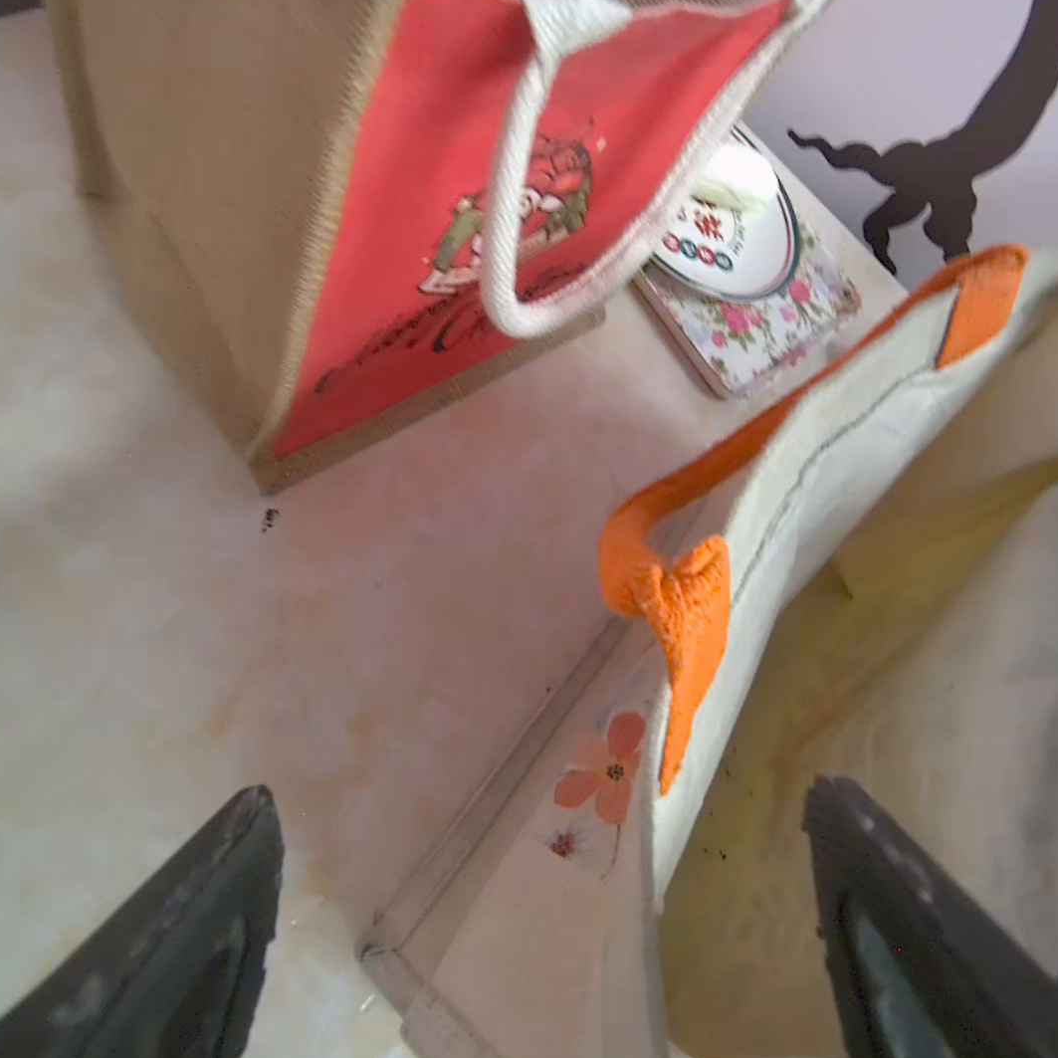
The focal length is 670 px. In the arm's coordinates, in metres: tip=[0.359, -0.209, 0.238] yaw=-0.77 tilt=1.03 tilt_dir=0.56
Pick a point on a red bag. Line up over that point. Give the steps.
Red bag: pixel (402, 217)
Where the gripper would land: (330, 845)
Gap right in the picture ≈ -0.022 m (as if seen from straight overhead; perspective puts the point's pixel right of the landing spot)
Gap up in the picture ≈ 0.169 m
Picture right, in the arm's axes = (cos(yaw), sin(yaw)) = (cos(-0.77), sin(-0.77)) = (0.718, -0.696)
Picture up, in the arm's axes = (-sin(yaw), cos(yaw)) = (0.696, 0.718)
Move = gap right × picture right + gap up × picture up = -0.022 × (0.718, -0.696) + 0.169 × (0.696, 0.718) = (0.102, 0.137) m
Target = tip + move = (0.359, -0.209) + (0.102, 0.137) = (0.461, -0.072) m
Distance to move = √(0.102² + 0.137²) = 0.171 m
Lined up before moving (within 0.02 m)? 0.171 ≥ 0.02, so no
